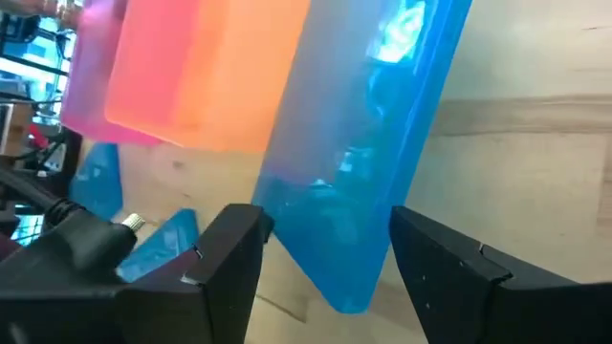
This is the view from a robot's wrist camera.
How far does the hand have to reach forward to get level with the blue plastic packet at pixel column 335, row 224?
0.8 cm
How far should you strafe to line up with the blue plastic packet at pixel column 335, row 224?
0.1 cm right
